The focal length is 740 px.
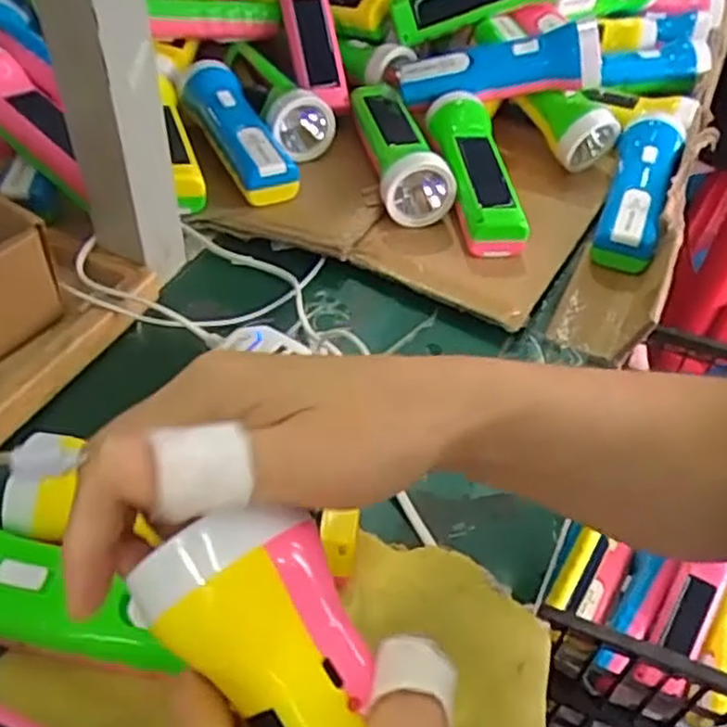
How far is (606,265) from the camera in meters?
0.541

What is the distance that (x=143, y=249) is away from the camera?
1.561 ft

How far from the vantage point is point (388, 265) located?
517 millimetres

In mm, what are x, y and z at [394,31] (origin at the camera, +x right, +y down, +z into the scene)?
(28, -296, 660)

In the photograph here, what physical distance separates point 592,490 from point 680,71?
0.587m

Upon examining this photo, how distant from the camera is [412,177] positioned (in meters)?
0.535

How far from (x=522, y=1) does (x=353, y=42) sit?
0.504 feet

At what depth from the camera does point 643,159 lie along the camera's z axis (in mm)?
578

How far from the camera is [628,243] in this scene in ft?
1.722

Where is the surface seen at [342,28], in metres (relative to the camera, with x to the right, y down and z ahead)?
(-0.019, -0.309, 0.681)

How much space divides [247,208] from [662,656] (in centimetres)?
46.1

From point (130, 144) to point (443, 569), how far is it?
0.974 feet

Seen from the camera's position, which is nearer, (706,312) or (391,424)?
(391,424)

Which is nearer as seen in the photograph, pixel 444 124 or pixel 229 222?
pixel 229 222

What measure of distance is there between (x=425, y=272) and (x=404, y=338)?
5.9 cm

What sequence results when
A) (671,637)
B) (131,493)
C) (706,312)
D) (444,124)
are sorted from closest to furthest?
(131,493)
(444,124)
(671,637)
(706,312)

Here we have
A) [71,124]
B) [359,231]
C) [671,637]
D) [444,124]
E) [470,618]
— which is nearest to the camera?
[470,618]

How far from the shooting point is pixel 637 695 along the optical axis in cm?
62.8

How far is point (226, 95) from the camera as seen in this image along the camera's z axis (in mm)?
593

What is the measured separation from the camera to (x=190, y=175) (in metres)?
0.526

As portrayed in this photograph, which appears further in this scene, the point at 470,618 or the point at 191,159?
the point at 191,159

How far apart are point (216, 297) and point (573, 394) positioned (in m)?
0.304

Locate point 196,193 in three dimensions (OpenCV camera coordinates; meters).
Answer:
(-0.121, -0.123, 0.532)
